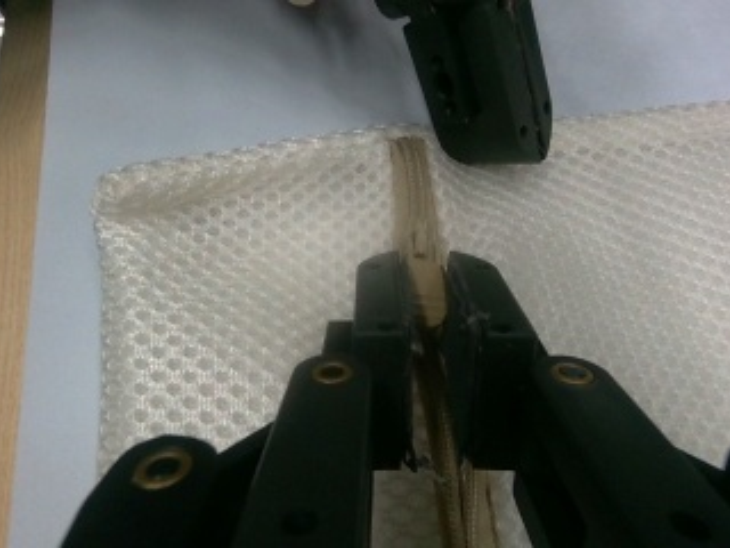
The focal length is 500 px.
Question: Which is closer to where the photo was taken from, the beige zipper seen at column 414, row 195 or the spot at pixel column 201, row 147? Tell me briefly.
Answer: Looks like the beige zipper seen at column 414, row 195.

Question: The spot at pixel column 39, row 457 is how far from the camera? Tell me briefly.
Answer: I'd estimate 105 millimeters.

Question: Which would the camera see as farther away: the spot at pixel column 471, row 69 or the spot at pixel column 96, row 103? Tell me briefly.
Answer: The spot at pixel column 96, row 103.

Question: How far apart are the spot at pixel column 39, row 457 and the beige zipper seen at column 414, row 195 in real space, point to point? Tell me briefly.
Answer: Somewhere around 98 millimeters.

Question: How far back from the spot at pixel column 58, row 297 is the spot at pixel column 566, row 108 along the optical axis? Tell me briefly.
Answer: About 27 millimeters.

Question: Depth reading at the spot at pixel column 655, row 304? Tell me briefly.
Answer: Estimated at 120 millimeters.

